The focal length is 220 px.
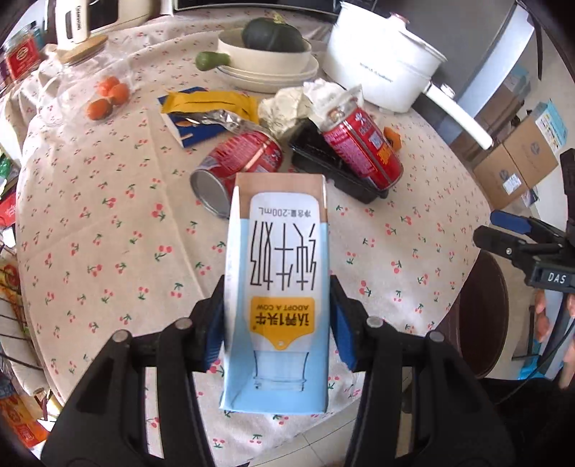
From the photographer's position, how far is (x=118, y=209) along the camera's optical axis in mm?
184

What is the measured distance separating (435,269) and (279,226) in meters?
0.226

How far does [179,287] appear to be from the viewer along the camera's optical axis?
0.169 meters

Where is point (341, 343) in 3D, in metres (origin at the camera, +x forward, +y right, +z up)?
(0.080, 0.027, -0.049)

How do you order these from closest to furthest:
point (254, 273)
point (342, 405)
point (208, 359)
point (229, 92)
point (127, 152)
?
point (208, 359), point (254, 273), point (342, 405), point (127, 152), point (229, 92)

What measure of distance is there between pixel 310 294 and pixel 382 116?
0.395 meters

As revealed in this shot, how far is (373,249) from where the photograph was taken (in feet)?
0.711

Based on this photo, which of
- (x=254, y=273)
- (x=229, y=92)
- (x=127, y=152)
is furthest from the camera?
(x=229, y=92)

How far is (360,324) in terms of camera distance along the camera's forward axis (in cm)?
7.7

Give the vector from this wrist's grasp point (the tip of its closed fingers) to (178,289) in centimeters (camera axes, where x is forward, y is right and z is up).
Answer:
(3.8, -8.4, -1.9)

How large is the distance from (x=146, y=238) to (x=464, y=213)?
1.499 feet

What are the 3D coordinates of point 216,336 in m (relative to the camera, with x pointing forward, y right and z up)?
(0.081, -0.025, -0.045)

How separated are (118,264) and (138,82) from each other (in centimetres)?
32.8

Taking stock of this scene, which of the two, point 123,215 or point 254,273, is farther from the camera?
point 123,215

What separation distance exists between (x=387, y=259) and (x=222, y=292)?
181 mm

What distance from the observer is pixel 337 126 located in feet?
0.584

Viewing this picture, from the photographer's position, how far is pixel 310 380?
79 mm

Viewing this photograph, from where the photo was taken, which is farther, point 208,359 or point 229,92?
point 229,92

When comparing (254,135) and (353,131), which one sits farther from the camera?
(254,135)

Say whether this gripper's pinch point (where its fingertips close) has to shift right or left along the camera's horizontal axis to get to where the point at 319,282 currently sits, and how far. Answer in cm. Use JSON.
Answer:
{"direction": "right", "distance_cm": 1.9}

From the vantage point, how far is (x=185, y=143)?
0.224 meters

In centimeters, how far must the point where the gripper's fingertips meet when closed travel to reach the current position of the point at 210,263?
8.0

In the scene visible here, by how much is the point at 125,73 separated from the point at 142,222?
32.7 cm

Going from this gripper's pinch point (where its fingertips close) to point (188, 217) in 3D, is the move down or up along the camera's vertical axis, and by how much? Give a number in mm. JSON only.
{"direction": "up", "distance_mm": 43}

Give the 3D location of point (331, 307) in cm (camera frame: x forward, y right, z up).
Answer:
(9.6, 2.5, -3.8)

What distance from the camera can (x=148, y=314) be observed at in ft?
0.503

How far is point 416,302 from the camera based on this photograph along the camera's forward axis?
192mm
